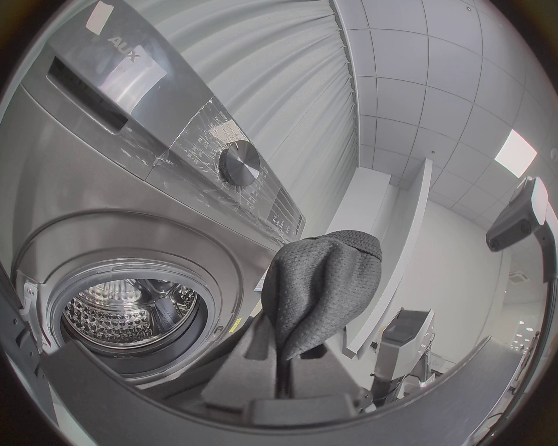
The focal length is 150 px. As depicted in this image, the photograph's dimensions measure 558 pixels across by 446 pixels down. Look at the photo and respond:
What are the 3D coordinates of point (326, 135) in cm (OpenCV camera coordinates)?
(48.2, -87.9, 134.5)

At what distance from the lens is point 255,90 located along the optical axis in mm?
622

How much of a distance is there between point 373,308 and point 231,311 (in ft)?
5.595

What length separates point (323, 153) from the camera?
1.432 meters

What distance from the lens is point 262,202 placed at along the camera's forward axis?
251 millimetres

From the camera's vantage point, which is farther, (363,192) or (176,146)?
(363,192)

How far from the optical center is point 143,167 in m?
0.107

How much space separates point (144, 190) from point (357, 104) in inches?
98.59

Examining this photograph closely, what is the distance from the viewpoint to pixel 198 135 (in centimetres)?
13.3

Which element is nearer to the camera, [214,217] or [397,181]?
[214,217]

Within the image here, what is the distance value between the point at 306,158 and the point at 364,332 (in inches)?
73.83

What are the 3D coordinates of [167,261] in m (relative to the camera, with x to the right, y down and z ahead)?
(-0.149, 0.052, 0.172)

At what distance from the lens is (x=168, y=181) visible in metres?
0.132

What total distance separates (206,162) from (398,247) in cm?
223.8

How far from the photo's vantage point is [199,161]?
5.67 inches

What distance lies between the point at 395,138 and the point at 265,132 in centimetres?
219.3

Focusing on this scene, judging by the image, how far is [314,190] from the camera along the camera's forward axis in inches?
60.88

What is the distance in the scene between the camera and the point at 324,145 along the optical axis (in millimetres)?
1375

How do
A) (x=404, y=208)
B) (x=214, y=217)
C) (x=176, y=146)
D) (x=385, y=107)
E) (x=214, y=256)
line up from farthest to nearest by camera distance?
(x=404, y=208) → (x=385, y=107) → (x=214, y=256) → (x=214, y=217) → (x=176, y=146)

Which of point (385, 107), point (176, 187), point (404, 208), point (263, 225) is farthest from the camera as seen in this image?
point (404, 208)

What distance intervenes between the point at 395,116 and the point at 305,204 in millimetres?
1797

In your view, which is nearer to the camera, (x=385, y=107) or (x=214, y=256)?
(x=214, y=256)

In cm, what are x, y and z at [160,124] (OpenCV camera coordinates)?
(-10.6, -8.9, 9.9)
